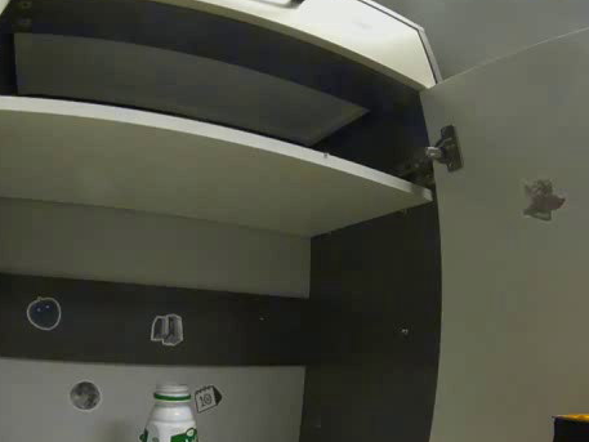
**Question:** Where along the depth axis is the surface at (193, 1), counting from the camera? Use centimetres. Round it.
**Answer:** 37 cm

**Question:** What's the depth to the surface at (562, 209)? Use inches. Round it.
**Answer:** 12 in

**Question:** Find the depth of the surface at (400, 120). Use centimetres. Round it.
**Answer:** 53 cm

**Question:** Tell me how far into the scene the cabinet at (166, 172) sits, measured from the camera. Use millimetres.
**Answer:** 421 mm

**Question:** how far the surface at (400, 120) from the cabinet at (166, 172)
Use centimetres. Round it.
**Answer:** 31 cm

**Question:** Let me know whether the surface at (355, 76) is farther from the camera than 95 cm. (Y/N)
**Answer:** N

